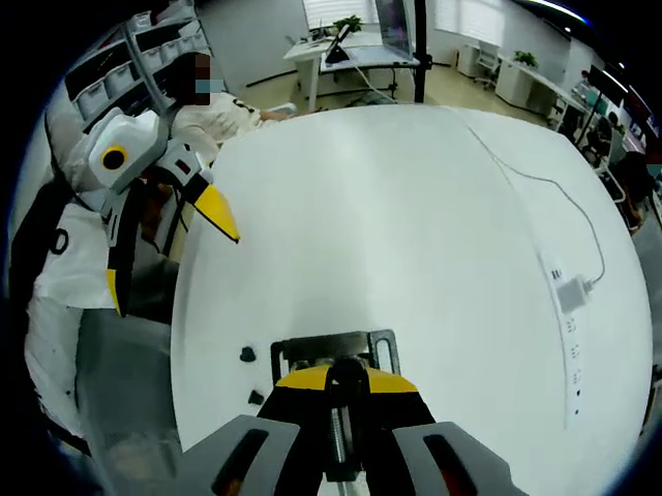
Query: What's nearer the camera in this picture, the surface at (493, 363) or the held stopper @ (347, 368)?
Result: Closer: the held stopper @ (347, 368)
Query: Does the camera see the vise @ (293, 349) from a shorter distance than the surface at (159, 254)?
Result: Yes
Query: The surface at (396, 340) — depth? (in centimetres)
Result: Close to 22.0 cm.
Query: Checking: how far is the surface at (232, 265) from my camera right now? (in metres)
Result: About 0.282 m from the camera.
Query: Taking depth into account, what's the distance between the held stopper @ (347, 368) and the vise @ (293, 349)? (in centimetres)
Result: Straight line: 8.4 cm.
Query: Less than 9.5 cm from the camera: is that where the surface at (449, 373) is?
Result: No
